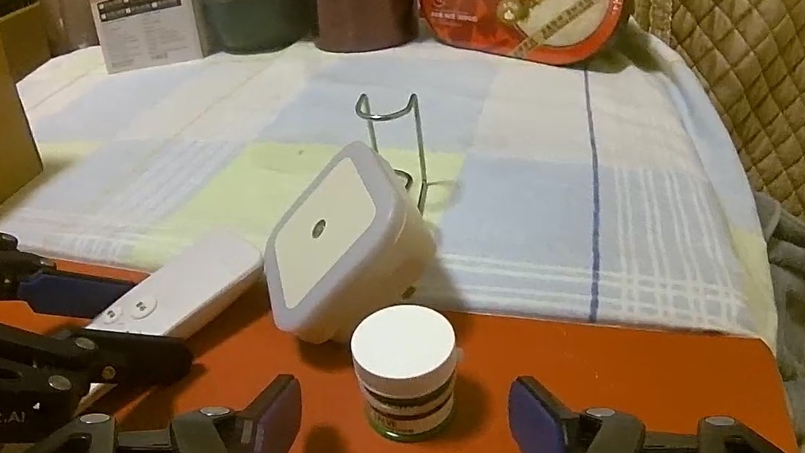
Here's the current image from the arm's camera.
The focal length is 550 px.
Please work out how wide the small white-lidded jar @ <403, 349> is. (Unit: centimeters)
Maybe 3.0 cm.
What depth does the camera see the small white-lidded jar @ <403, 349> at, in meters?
Close to 0.157 m.
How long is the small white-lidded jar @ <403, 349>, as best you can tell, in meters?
It's about 0.043 m long.
